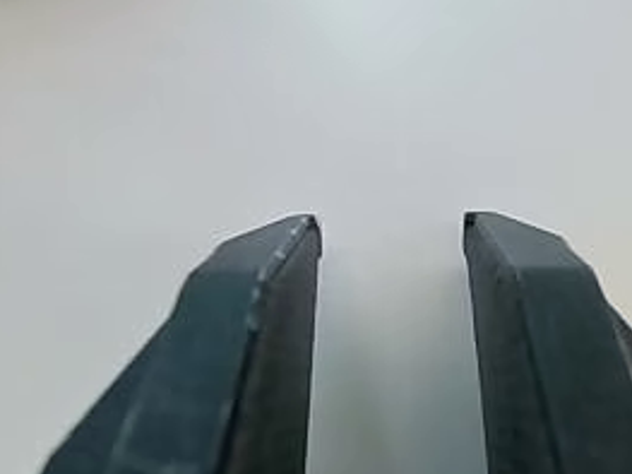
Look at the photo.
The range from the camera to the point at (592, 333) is 7 cm.
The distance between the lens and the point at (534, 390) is 6 cm.
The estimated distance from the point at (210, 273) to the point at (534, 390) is 3 cm.
